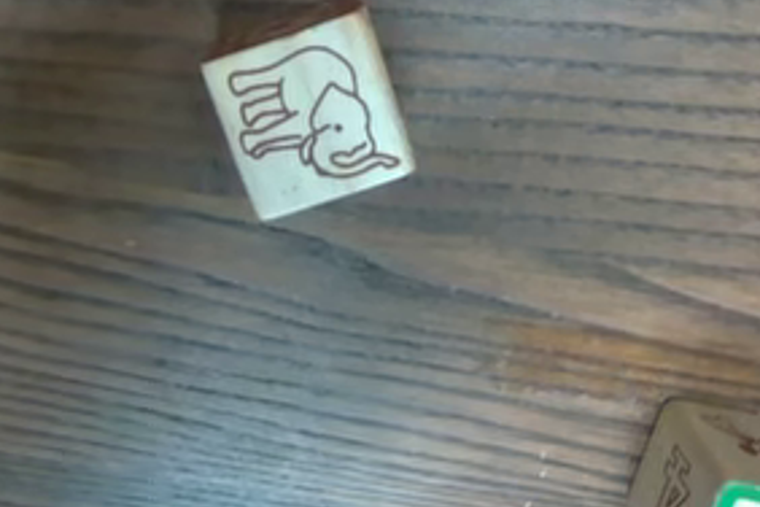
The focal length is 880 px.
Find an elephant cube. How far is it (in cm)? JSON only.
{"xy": [297, 79], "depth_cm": 14.9}
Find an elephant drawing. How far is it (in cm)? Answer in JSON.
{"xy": [319, 130], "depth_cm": 15.1}
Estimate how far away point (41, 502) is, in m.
0.206
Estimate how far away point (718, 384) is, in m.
0.202
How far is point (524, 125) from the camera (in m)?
0.184
